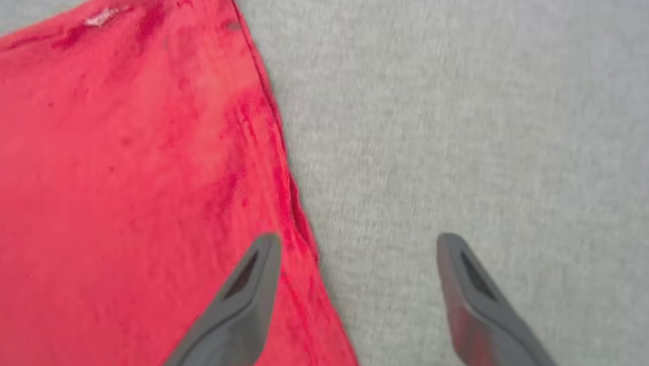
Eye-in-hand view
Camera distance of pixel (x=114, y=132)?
213 millimetres.
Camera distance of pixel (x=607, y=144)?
185 millimetres.
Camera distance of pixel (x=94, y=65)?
231 millimetres.
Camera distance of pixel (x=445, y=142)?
194 millimetres.
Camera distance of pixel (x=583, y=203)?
175 millimetres.
